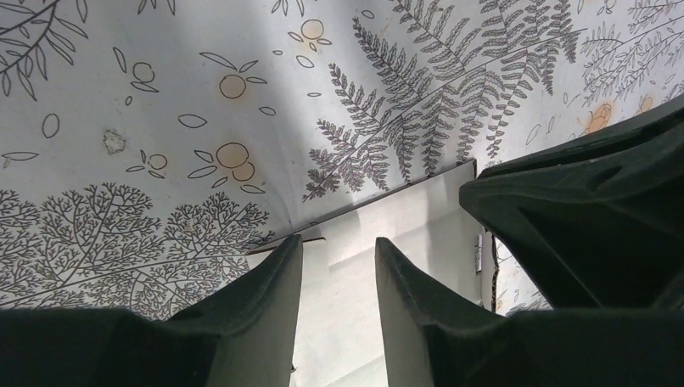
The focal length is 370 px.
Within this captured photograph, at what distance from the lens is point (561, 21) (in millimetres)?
173

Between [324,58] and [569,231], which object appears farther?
[324,58]

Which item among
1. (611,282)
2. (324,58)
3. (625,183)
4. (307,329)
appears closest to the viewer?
(625,183)

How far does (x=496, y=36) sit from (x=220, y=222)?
0.142 m

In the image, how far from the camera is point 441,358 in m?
0.051

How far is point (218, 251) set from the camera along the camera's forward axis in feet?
0.475

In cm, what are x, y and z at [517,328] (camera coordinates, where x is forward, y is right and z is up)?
(3.6, 1.8, -1.4)

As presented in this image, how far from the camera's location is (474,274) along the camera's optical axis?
220 mm

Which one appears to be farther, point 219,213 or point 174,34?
point 219,213

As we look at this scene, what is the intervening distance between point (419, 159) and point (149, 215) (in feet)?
0.374

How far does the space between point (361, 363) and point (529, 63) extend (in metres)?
0.182

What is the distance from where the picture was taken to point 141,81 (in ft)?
0.367

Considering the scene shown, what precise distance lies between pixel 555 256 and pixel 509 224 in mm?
19

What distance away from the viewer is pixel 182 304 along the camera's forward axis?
0.147 metres

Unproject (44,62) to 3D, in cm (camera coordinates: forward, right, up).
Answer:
(10.1, -8.2, 3.6)

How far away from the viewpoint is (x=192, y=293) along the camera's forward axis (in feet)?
0.481

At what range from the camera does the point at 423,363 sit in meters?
0.062

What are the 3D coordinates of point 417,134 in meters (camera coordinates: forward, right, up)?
(0.163, 0.034, 0.026)

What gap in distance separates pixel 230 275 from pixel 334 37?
0.102 metres

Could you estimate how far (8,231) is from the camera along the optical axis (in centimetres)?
11.2

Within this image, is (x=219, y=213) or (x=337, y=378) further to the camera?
(x=337, y=378)

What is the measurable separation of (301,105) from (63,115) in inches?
2.90

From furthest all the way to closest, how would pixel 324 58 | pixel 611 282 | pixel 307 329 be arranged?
1. pixel 307 329
2. pixel 324 58
3. pixel 611 282
